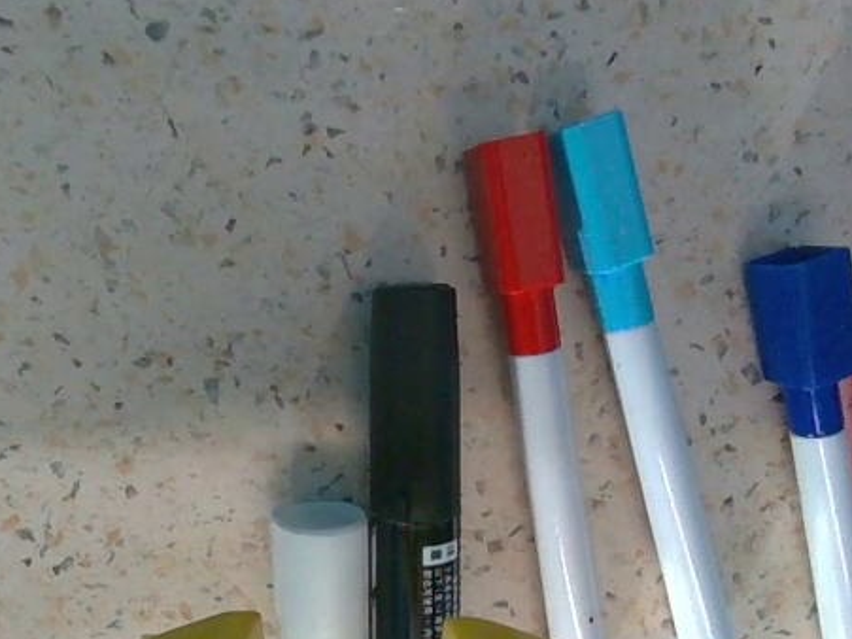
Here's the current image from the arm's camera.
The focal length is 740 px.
**To swap the places of the red cap at 516,235 and the white cap at 320,585, which way in the image must the red cap at 516,235 move, right or left?**
Left.

**With the photo rotated by two full turns, is the red cap at 516,235 to the left or right of the white cap at 320,585?**
Right.

**Suppose the picture is drawn on a screen starting at its top row. Which shows up first, the black cap at 412,386 or the red cap at 516,235?**
The red cap.

